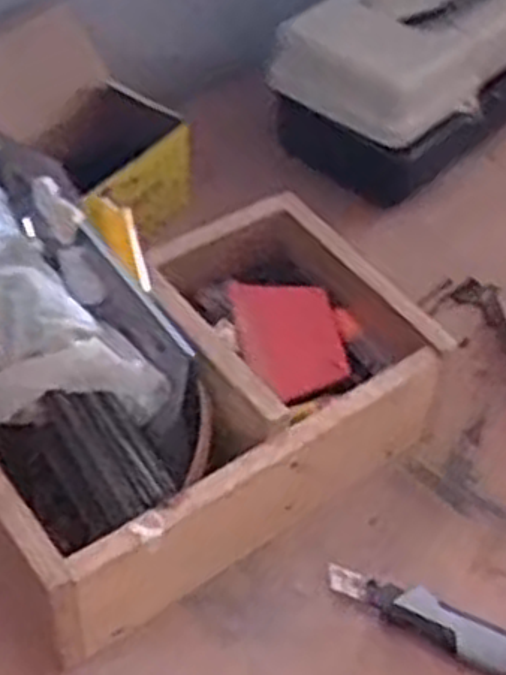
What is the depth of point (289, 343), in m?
0.823
